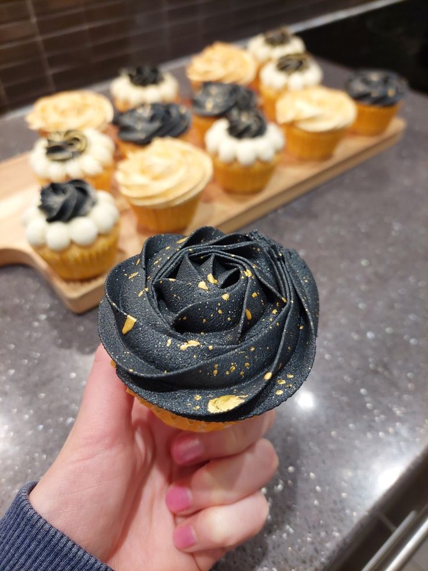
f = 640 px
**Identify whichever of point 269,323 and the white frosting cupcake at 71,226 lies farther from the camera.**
the white frosting cupcake at 71,226

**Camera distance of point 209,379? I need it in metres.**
around 0.319 metres

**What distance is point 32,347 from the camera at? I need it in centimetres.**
around 47.3 centimetres

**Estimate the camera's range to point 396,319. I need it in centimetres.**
around 49.8 centimetres

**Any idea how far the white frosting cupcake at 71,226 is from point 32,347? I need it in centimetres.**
around 9.6 centimetres

